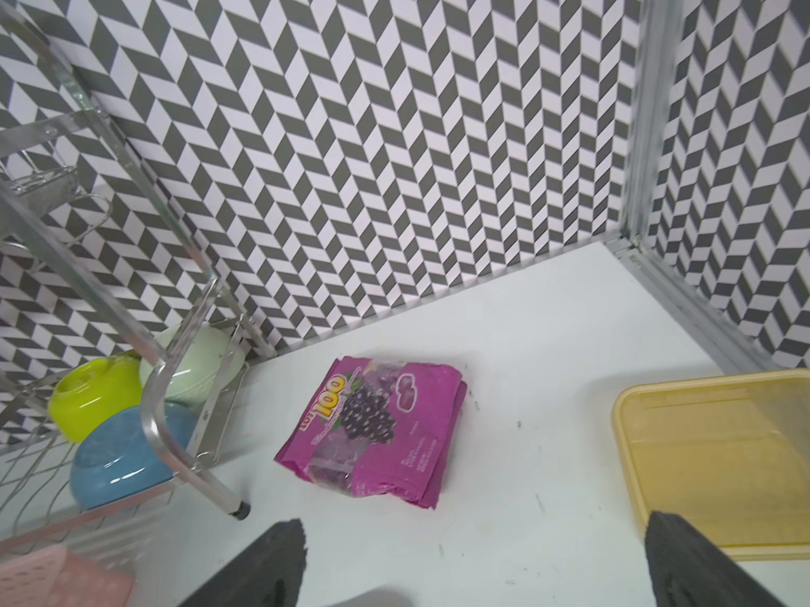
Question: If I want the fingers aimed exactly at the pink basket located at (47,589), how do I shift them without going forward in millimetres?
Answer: 326 millimeters left / 217 millimeters down

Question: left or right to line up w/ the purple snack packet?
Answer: Left

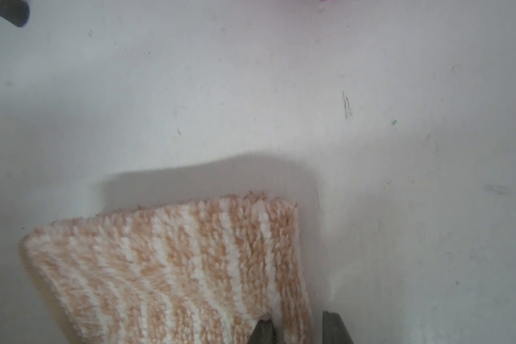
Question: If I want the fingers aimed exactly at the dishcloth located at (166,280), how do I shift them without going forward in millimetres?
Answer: 54 millimeters left / 12 millimeters up

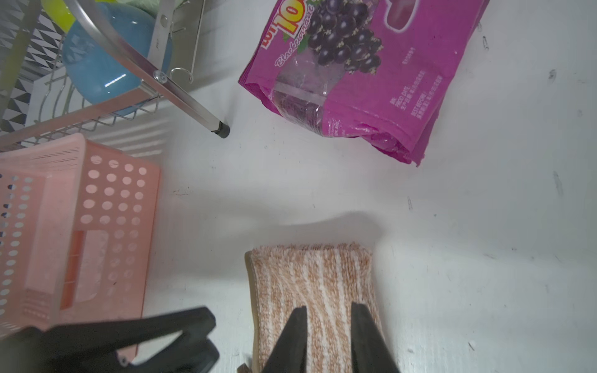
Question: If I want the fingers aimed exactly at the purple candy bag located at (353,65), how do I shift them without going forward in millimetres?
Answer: 26 millimeters right / 97 millimeters up

